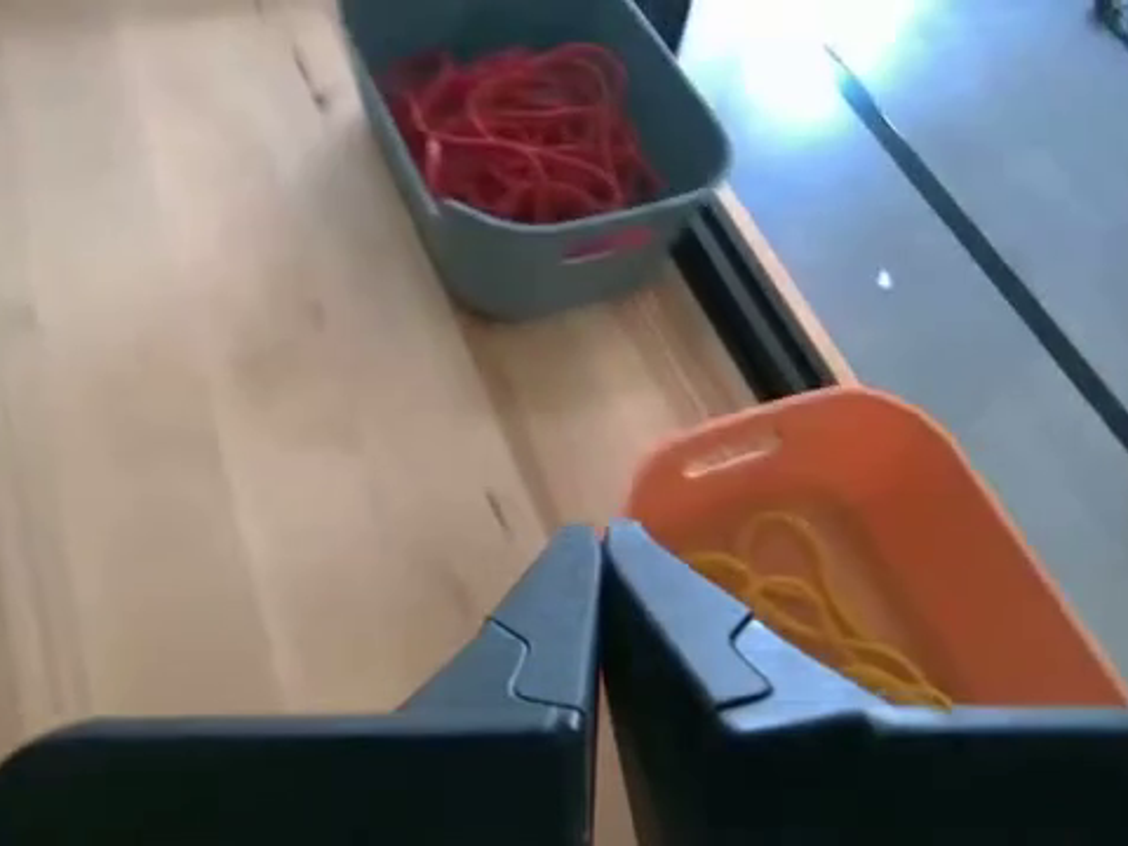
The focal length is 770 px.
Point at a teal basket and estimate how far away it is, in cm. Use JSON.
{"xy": [522, 271], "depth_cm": 24.9}
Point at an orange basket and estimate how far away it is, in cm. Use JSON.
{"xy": [835, 459], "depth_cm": 23.2}
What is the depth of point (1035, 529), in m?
1.309
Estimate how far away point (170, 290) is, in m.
0.266
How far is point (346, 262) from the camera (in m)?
0.284
